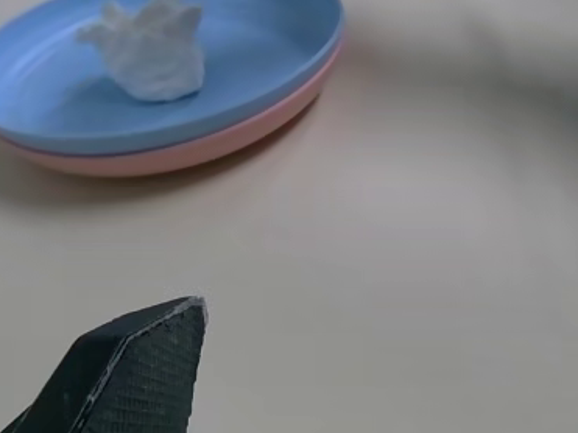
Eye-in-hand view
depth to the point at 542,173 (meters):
0.25
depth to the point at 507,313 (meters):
0.20
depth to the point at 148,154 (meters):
0.27
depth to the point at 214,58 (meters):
0.35
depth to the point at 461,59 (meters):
0.33
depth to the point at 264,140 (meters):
0.30
